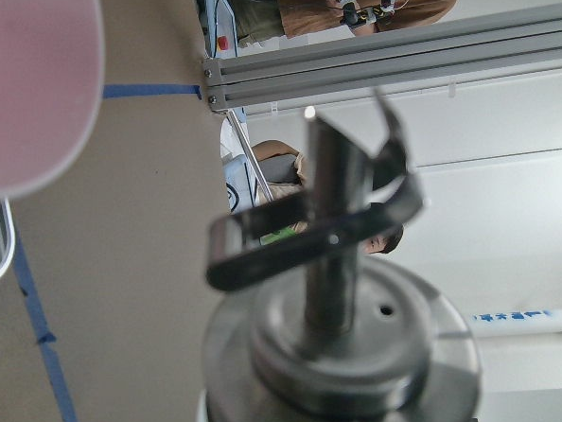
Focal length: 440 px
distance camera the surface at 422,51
51.5 centimeters.
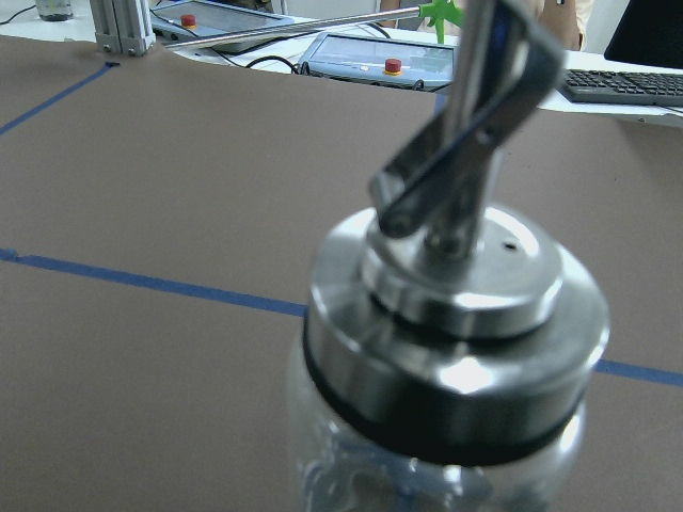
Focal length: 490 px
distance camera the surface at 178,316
29.7 centimeters.
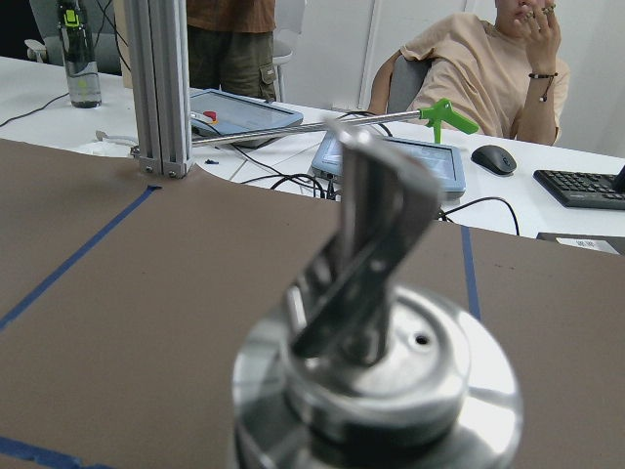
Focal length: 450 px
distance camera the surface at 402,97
161.7 centimeters.
